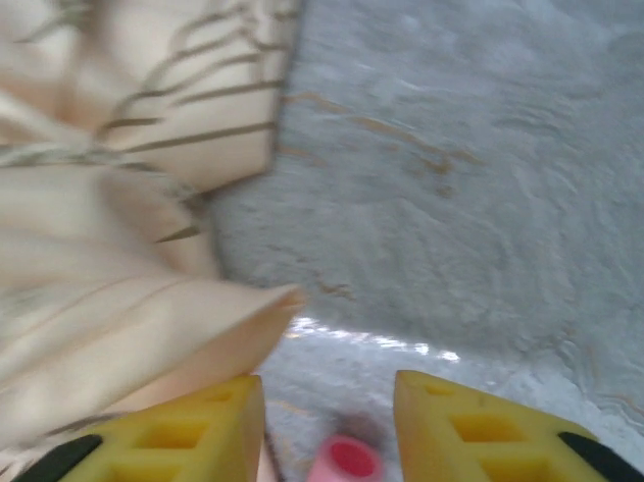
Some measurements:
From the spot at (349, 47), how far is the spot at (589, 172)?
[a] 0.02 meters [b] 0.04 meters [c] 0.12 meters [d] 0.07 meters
d
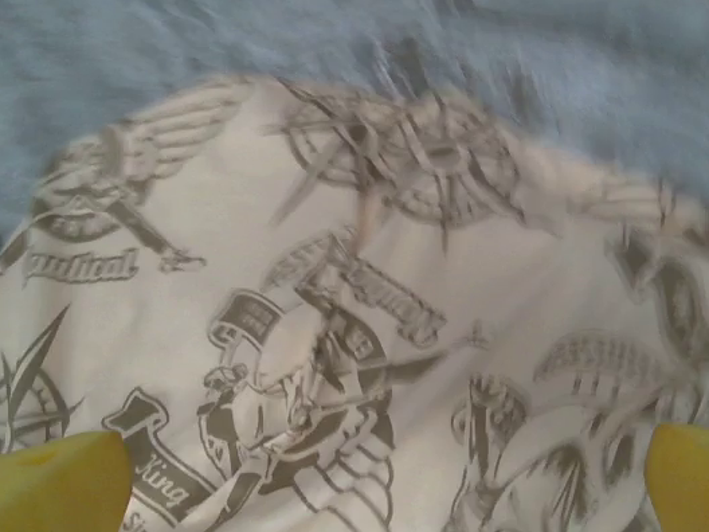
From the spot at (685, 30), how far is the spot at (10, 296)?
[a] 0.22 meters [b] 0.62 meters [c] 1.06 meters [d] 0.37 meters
d
